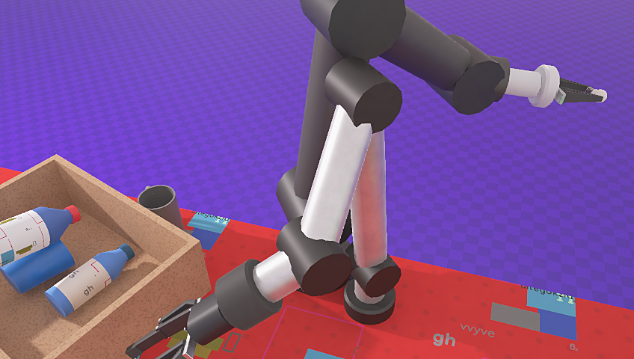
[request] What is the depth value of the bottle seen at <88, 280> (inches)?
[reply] About 34.0 in from the camera.
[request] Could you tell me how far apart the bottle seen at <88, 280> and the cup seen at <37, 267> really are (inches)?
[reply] My estimate is 3.6 in.
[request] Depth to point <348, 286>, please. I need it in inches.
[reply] I'd estimate 33.7 in.
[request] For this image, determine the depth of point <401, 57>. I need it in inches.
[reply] 28.5 in or so.
